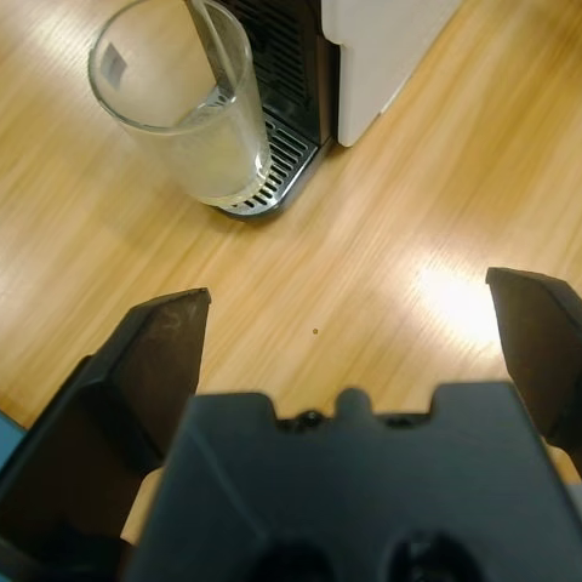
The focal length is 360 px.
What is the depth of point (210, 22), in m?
0.182
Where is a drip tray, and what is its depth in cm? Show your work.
Position in the image: (297, 157)
Endpoints: (258, 214), (295, 131)
Size in pixels = √((295 - 258)² + (214 - 131)²) = 91 px
Real size ≈ 6.4 cm
Distance = focal length × real size / size in pixels = 360 × 6.4 / 91 = 25.3 cm
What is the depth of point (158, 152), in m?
0.179
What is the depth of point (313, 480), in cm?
4.6
